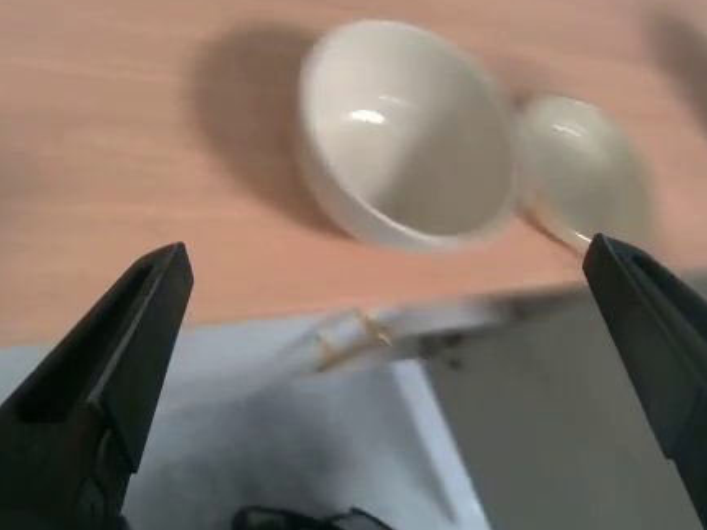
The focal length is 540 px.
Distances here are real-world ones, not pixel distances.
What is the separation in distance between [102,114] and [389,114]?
0.545 ft

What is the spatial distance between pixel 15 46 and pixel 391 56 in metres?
0.191

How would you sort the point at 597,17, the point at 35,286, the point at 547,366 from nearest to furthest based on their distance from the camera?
the point at 35,286 → the point at 597,17 → the point at 547,366

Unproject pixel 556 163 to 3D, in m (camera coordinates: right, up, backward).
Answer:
(0.157, 0.079, -0.417)

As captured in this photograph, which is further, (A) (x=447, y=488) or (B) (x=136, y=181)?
(A) (x=447, y=488)

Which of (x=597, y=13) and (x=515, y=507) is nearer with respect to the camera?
(x=597, y=13)

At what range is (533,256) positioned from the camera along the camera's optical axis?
1.180 ft

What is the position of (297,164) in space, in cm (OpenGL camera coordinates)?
(-3.1, 5.6, -30.1)

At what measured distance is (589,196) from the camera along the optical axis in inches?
16.55

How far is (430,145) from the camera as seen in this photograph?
0.344 m

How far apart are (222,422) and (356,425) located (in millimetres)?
272

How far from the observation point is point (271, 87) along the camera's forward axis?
1.041 ft

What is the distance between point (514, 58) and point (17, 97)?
371 mm

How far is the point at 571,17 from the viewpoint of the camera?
0.543 m

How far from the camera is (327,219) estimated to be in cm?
29.4

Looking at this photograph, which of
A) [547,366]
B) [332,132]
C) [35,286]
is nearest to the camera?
[35,286]

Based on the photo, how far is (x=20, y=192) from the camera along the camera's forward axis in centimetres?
22.8

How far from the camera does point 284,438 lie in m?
1.011

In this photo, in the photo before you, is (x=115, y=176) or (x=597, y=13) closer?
(x=115, y=176)

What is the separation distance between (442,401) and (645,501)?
391mm

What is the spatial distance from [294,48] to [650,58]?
0.449 meters

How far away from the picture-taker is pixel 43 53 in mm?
260

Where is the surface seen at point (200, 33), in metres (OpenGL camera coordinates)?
(-0.087, 0.133, -0.311)
